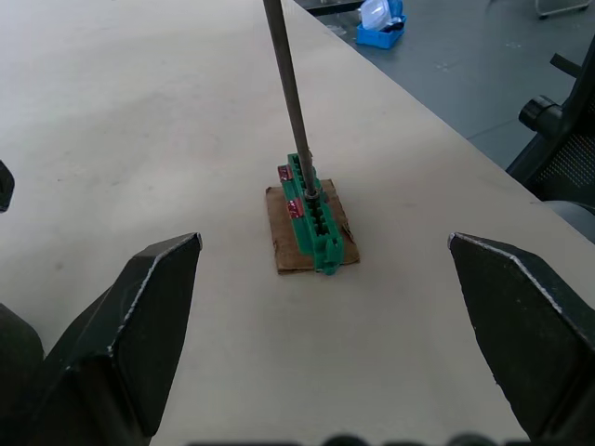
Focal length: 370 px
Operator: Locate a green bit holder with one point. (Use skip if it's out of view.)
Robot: 310,213
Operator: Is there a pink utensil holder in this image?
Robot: nope
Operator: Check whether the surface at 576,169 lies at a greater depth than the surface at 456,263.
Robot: yep
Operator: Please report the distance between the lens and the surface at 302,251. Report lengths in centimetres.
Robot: 11.6 centimetres
